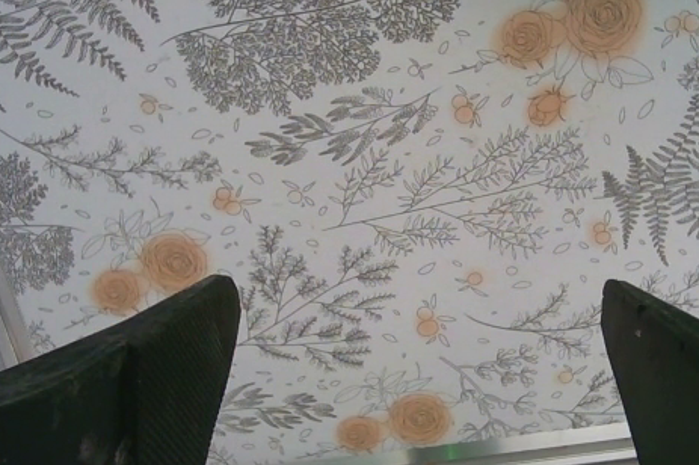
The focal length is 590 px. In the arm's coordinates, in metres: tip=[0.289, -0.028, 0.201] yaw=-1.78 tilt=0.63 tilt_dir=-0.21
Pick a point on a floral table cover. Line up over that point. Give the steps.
Floral table cover: pixel (390, 154)
Spot straight below the gripper: (419, 168)
Error right in the picture ≈ -0.016 m
Error up in the picture ≈ 0.008 m
Picture right, in the arm's axes = (cos(yaw), sin(yaw)) = (cos(-1.78), sin(-1.78)) = (-0.208, -0.978)
Picture up, in the arm's axes = (-sin(yaw), cos(yaw)) = (0.978, -0.208)
Move = error right · picture right + error up · picture up = -0.016 · (-0.208, -0.978) + 0.008 · (0.978, -0.208) = (0.011, 0.014) m
Target = tip + move = (0.289, -0.028) + (0.011, 0.014) = (0.300, -0.014) m
Length of the move = √(0.011² + 0.014²) = 0.018 m
Lined up before the move (within 0.02 m)? 0.018 < 0.02, so yes
